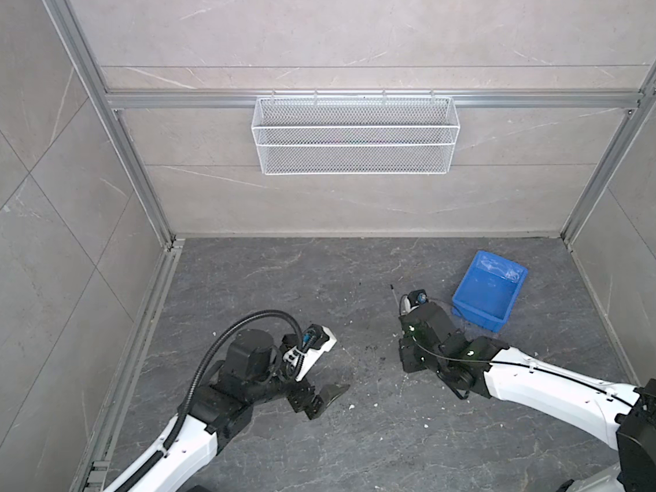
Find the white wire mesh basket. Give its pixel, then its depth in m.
(286, 142), 0.901 m
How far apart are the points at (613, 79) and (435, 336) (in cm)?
74.0
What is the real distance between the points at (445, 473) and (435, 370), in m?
0.27
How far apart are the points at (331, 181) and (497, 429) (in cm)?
71.6
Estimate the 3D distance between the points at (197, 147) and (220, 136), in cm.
7.0
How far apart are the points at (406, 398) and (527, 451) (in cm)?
26.0
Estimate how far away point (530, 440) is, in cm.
86.5
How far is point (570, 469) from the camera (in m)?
0.83
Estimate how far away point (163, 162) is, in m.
1.08
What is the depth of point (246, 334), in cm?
62.8
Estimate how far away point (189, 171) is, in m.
1.11
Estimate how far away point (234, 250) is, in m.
1.20
